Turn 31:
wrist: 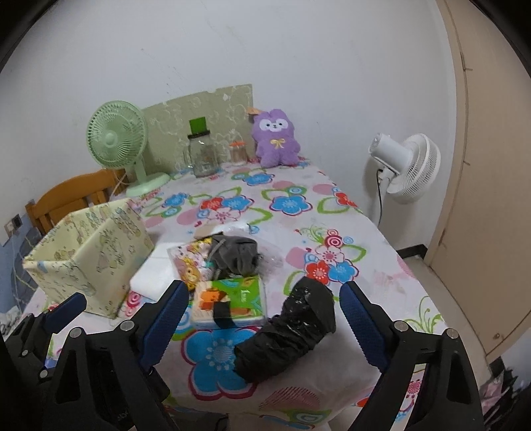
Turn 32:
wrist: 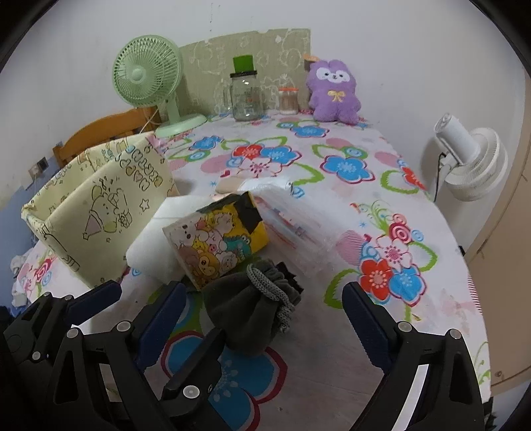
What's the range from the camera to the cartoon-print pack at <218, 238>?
14.6 cm
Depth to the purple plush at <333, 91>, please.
40.7 cm
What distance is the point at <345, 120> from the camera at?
43.5 cm
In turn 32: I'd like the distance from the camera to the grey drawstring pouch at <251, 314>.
10.9 cm
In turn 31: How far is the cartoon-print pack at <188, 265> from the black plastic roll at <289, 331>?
12.8 cm
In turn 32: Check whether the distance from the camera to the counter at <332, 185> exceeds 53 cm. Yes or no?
No
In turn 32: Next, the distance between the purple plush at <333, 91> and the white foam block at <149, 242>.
51.1 cm
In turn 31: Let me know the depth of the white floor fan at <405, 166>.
57.4 cm
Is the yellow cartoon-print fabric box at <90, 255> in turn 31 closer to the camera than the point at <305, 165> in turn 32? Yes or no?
Yes
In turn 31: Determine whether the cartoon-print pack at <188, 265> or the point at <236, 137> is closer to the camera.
The cartoon-print pack at <188, 265>
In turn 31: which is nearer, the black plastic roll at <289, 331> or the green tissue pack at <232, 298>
The black plastic roll
